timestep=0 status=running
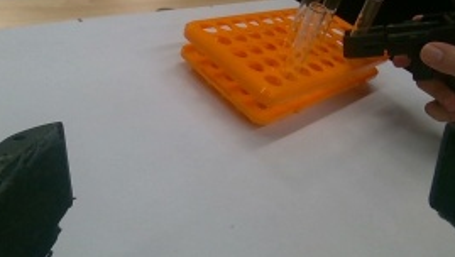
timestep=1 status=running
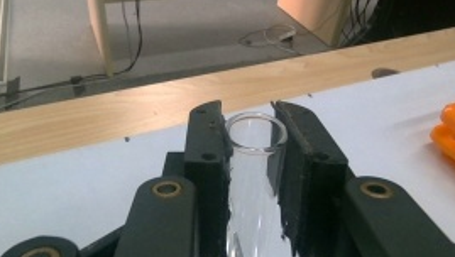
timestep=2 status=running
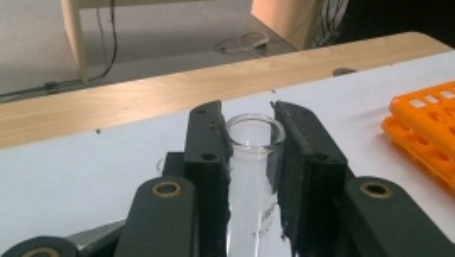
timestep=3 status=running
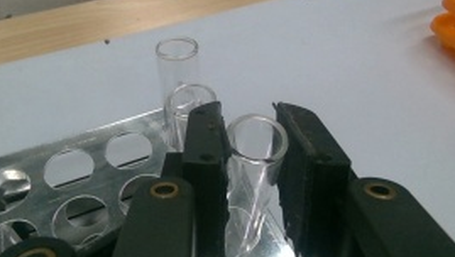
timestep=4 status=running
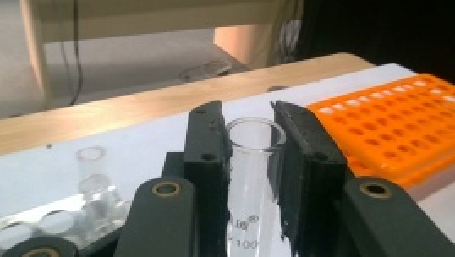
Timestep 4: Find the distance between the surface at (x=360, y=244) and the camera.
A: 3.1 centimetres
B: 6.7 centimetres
B: 6.7 centimetres
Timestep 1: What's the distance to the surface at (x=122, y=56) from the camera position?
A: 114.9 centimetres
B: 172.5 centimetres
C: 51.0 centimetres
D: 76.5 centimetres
B: 172.5 centimetres
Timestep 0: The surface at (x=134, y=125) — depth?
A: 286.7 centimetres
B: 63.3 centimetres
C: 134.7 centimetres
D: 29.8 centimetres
D: 29.8 centimetres
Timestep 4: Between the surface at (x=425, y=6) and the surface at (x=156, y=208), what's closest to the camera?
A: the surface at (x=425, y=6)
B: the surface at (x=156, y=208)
B: the surface at (x=156, y=208)
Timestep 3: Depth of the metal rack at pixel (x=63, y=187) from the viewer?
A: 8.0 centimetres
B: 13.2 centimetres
B: 13.2 centimetres
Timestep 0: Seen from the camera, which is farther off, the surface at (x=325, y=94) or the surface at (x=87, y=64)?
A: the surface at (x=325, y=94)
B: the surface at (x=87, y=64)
A: the surface at (x=325, y=94)
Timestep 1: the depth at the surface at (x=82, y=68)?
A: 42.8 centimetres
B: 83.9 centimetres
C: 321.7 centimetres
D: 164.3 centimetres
D: 164.3 centimetres
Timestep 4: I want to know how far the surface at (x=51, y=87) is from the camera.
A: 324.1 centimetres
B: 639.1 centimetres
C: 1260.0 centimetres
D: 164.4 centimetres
D: 164.4 centimetres
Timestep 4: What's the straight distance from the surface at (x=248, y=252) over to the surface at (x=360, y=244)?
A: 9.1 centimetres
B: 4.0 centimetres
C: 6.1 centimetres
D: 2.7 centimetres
B: 4.0 centimetres
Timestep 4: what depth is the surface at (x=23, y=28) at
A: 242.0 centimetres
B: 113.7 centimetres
A: 242.0 centimetres
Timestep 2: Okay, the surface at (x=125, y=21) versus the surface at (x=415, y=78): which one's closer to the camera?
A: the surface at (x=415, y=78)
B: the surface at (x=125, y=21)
A: the surface at (x=415, y=78)
